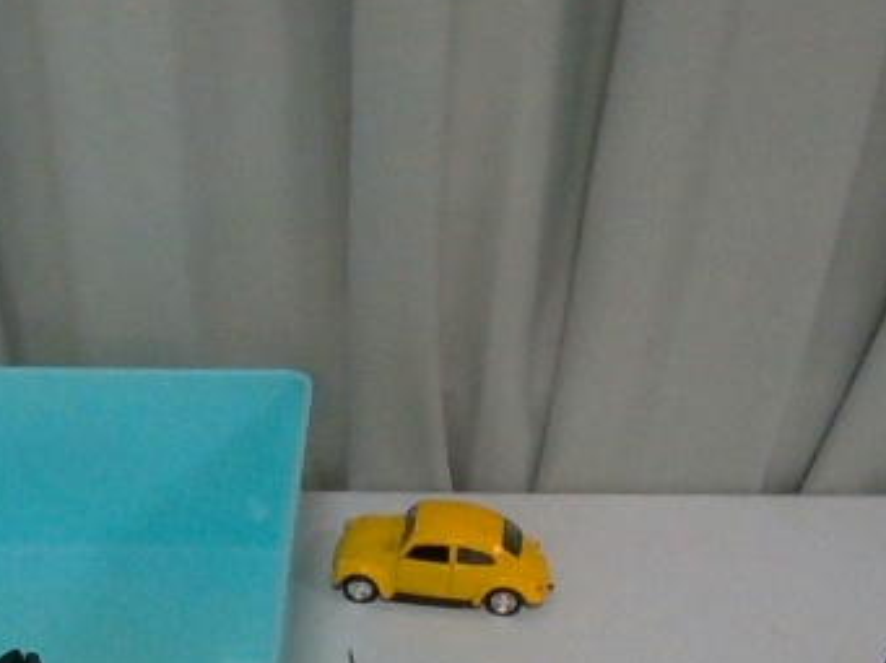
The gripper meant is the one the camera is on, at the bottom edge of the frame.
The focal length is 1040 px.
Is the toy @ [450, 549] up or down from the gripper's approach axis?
down

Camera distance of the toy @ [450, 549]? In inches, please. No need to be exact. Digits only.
19

